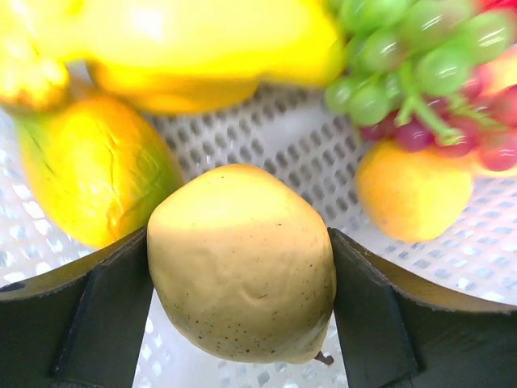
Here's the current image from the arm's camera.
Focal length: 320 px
Before I do anything, I need to know how wide the pear is. Use mm. Answer in JSON.
Answer:
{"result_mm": 71}
Depth estimate for the pear, please. Use mm. Answer in JSON.
Answer:
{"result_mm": 104}
